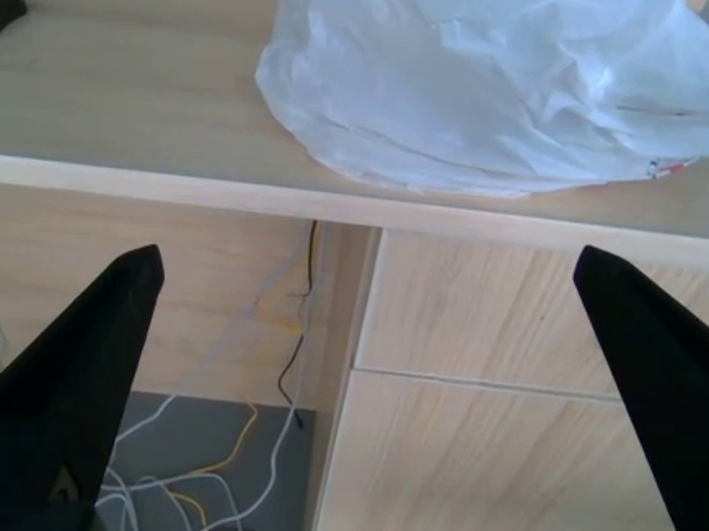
Camera-to-bag at 499,78 range? [cm] Digits only.
24
Looking at this photo, would you say point 466,427 is nearer to the camera than point 408,526?
Yes
please estimate depth for point 550,414
[cm] Digits only.
40
How far away does point 496,478 sit from the point where this was shot? [cm] Digits only.
47
I'd like the distance from the camera to point 297,277. [cm] Digits only.
94
How far from the bag at 499,78 is point 466,427? [cm] Digits only.
27
How far does point 111,56 lie from the point of view of this shot? [cm] Digits only.
37
What's the camera's distance to point 273,500? [cm] Digits only.
106
